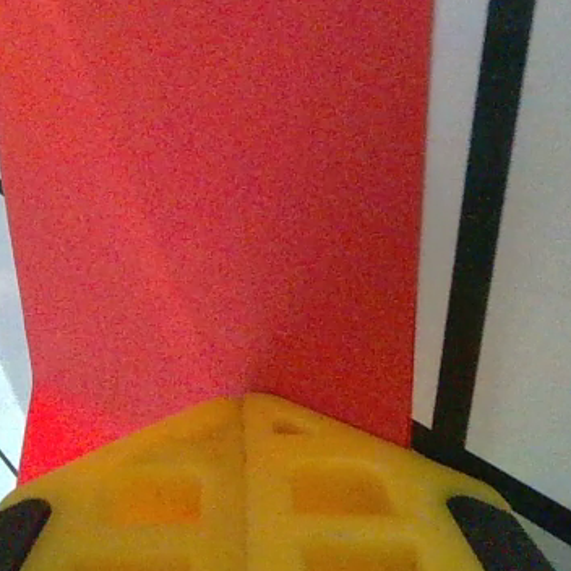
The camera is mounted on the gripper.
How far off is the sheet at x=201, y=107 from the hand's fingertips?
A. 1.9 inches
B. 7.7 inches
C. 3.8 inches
A
